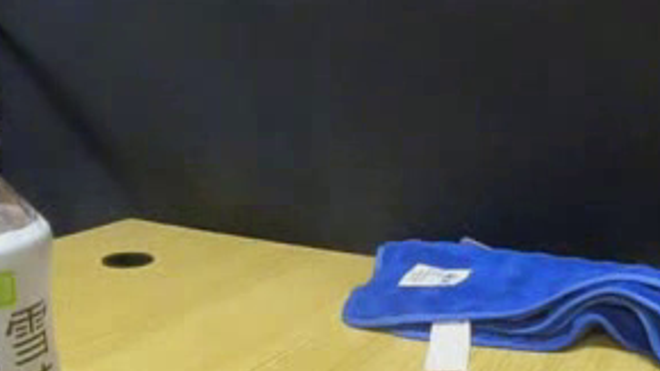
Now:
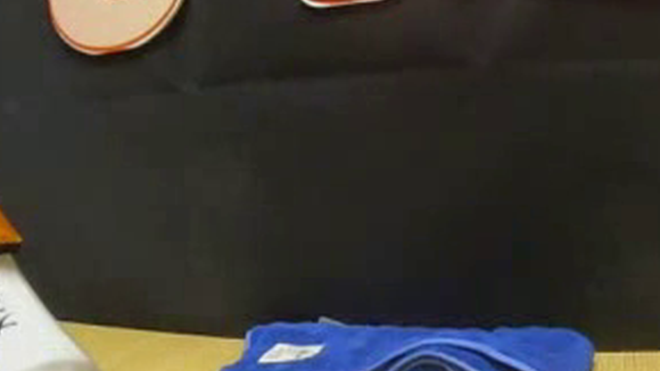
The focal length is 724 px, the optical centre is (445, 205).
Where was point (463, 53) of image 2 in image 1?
out of view
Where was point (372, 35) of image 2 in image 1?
out of view
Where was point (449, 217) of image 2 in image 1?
[637, 138]
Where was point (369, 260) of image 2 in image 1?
[536, 180]
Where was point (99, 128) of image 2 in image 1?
[225, 10]
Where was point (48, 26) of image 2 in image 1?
out of view
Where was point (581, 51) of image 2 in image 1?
out of view
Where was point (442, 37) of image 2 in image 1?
out of view
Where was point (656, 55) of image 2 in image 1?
out of view
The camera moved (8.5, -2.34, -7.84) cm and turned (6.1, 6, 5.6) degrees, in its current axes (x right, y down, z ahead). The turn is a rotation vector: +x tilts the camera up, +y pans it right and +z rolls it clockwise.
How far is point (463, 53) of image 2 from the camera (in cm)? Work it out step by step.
Same point in image 1: out of view, so can't triangulate
Depth by eye ≈ 61.8 cm
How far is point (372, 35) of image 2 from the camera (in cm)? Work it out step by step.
Same point in image 1: out of view, so can't triangulate
Depth by eye ≈ 64.3 cm
